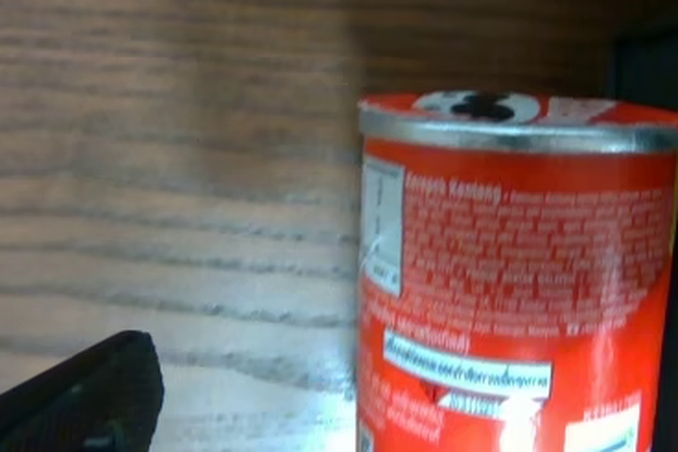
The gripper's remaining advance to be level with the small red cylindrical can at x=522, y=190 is 0.6 in.
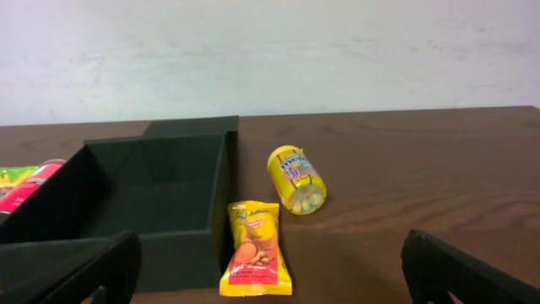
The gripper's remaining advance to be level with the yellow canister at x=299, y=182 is 7.8 in.
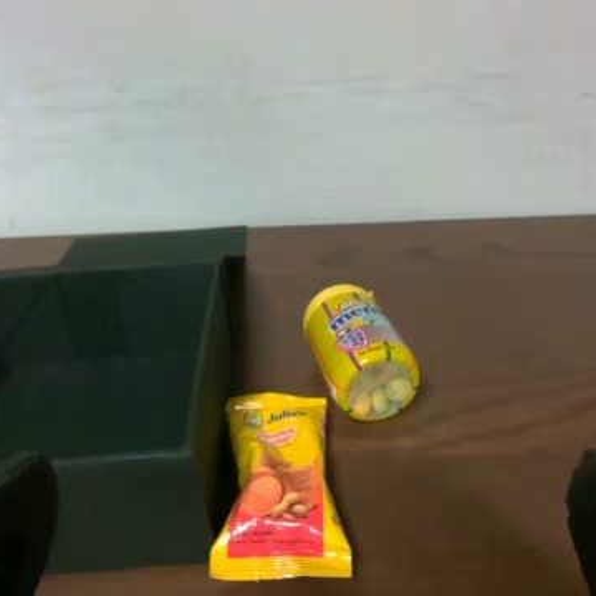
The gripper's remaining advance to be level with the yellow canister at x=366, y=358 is 7.8 in.
